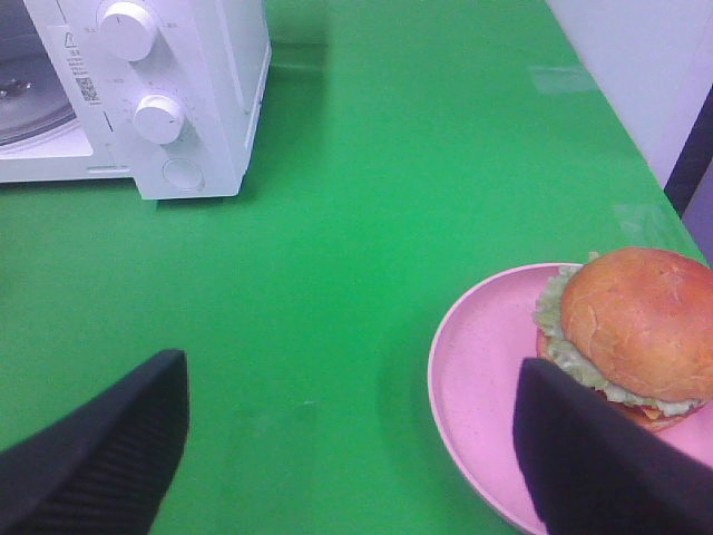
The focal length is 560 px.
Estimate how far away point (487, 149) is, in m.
0.567
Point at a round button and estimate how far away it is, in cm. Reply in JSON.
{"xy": [159, 116], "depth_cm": 43.7}
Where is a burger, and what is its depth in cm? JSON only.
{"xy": [625, 318], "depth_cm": 29.0}
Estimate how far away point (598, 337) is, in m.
0.297
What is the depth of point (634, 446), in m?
0.082
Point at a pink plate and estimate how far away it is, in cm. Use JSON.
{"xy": [486, 333], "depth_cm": 40.9}
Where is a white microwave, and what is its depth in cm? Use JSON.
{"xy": [142, 89], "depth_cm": 43.6}
